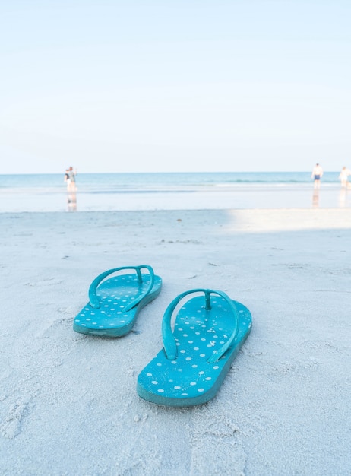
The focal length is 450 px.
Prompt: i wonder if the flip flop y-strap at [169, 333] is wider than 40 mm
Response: Yes

